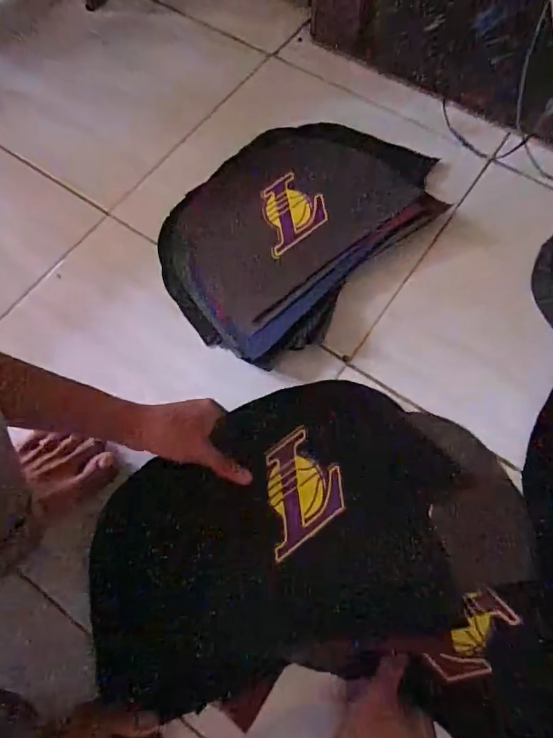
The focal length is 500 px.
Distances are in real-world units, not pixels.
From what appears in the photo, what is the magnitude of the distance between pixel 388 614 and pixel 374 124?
2.482ft

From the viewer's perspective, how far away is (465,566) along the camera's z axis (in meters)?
0.53

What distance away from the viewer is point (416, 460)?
1.864ft

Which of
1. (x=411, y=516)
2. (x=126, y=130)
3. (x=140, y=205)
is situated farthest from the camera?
(x=140, y=205)

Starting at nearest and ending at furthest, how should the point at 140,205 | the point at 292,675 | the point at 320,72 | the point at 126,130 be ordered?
the point at 292,675, the point at 320,72, the point at 126,130, the point at 140,205

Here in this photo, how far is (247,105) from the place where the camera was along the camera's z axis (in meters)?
0.91

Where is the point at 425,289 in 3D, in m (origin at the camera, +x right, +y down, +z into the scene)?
(0.197, -0.106, 0.669)

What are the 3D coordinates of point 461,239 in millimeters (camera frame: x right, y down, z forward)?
(249, -176, 677)

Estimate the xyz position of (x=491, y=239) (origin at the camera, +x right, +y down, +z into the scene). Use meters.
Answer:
(0.289, -0.174, 0.674)

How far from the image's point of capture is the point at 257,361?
62.8 cm

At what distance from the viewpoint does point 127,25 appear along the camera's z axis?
0.87 meters

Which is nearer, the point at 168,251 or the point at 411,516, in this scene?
the point at 411,516

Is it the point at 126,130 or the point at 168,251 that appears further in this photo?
the point at 126,130

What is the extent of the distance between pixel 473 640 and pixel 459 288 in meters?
0.41

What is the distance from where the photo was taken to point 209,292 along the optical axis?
65.6 centimetres

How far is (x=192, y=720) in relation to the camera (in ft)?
1.56

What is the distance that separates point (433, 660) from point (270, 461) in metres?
0.24

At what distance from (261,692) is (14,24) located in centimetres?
107.6

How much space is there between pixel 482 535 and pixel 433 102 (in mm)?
661

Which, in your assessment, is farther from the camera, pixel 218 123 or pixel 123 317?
pixel 218 123

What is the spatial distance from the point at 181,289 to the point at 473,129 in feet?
1.73

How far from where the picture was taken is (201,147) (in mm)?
994

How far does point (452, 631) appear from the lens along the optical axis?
49.8 centimetres
